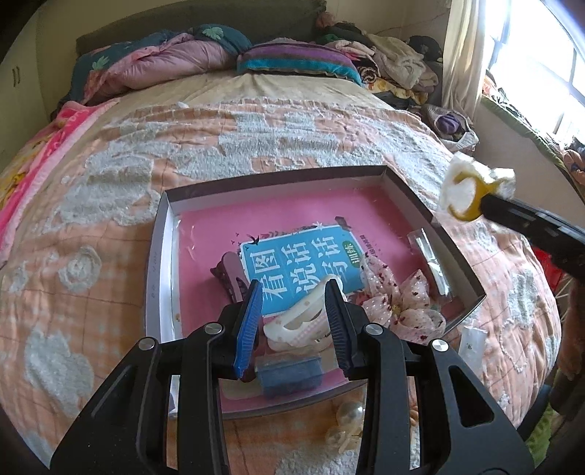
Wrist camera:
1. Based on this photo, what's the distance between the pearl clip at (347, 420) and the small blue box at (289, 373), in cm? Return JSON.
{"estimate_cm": 6.2}
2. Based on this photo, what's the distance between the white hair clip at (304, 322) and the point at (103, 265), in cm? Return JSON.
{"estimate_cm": 22.4}
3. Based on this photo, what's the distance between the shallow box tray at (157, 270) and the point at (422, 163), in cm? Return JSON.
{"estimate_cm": 50.3}
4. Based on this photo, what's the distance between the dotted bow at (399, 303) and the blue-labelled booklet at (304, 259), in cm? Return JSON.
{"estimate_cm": 9.9}
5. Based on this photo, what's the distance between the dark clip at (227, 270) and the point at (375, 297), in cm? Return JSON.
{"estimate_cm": 12.2}
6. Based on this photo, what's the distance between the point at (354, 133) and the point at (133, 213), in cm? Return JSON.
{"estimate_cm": 44.6}
